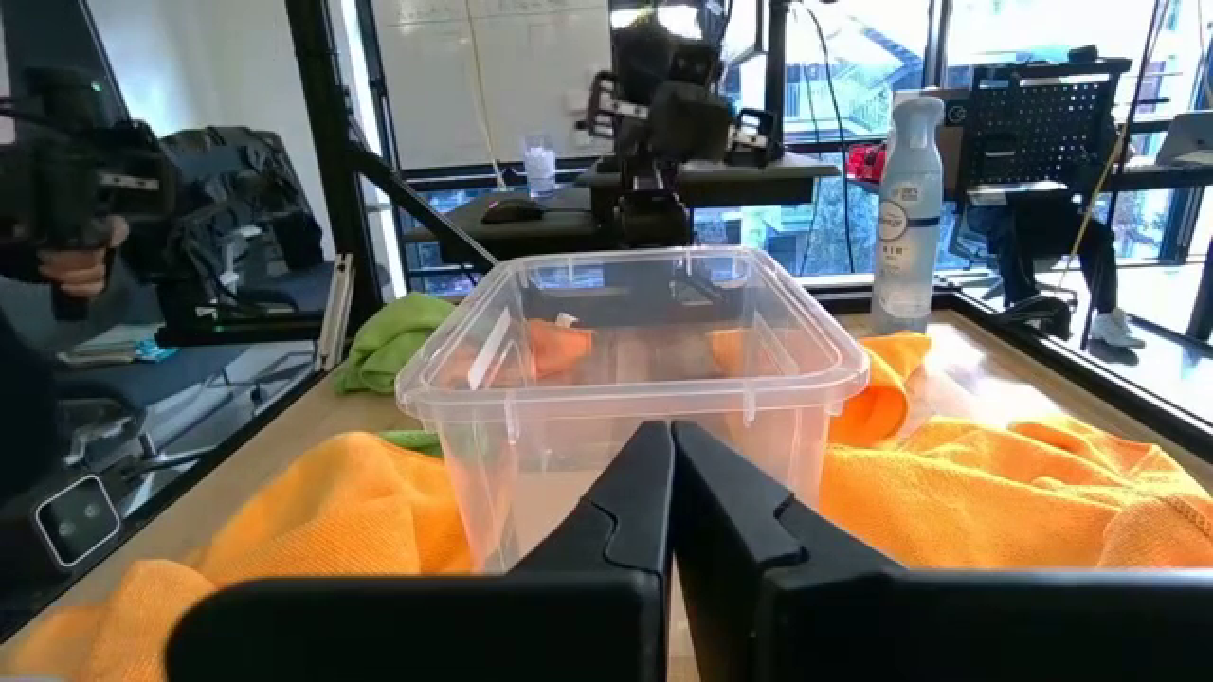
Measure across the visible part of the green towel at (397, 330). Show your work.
Physical span ≈ 12.0 cm
Endpoints: (353, 391), (424, 295)
Apparent span = sqrt((424 - 353)^2 + (391 - 295)^2) = 119 px
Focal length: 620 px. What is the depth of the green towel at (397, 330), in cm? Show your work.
Depth = focal length * physical span / apparent span = 620 * 12.0 / 119 = 62.5 cm
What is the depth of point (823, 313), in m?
0.289
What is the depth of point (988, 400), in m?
0.514
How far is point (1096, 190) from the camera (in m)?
2.217
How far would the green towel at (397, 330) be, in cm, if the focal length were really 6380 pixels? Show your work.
Depth = focal length * physical span / apparent span = 6380 * 12.0 / 119 = 643.4 cm
